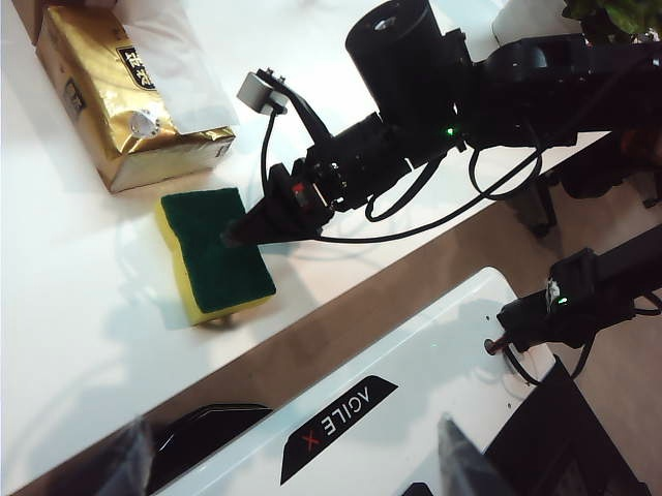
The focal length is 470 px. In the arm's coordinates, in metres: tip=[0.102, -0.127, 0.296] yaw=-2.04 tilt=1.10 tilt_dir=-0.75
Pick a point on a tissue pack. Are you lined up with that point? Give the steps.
Tissue pack: pixel (125, 93)
Spot straight below the gripper: (111, 491)
Offset right in the picture ≈ -0.063 m (as if seen from straight overhead; perspective puts the point's pixel right of the landing spot)
Offset up in the picture ≈ 0.263 m
Picture right, in the arm's axes = (cos(yaw), sin(yaw)) = (cos(-2.04), sin(-2.04)) = (-0.452, -0.892)
Picture up, in the arm's axes = (-sin(yaw), cos(yaw)) = (0.892, -0.452)
Move = offset right × picture right + offset up × picture up = -0.063 × (-0.452, -0.892) + 0.263 × (0.892, -0.452) = (0.263, -0.063) m
Target = tip + move = (0.102, -0.127) + (0.263, -0.063) = (0.365, -0.190) m
Distance to move = √(0.263² + (-0.063)²) = 0.270 m
Lined up (within 0.02 m)? 0.270 ≥ 0.02, so no
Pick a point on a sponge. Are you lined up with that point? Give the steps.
Sponge: pixel (212, 253)
Spot straight below the gripper: (111, 491)
Offset right in the picture ≈ 0.031 m
Offset up in the picture ≈ 0.174 m
Picture right, in the arm's axes = (cos(yaw), sin(yaw)) = (cos(-2.04), sin(-2.04)) = (-0.452, -0.892)
Picture up, in the arm's axes = (-sin(yaw), cos(yaw)) = (0.892, -0.452)
Move = offset right × picture right + offset up × picture up = 0.031 × (-0.452, -0.892) + 0.174 × (0.892, -0.452) = (0.141, -0.106) m
Target = tip + move = (0.102, -0.127) + (0.141, -0.106) = (0.243, -0.233) m
Distance to move = √(0.141² + (-0.106)²) = 0.176 m
Lined up (within 0.02 m)? 0.176 ≥ 0.02, so no
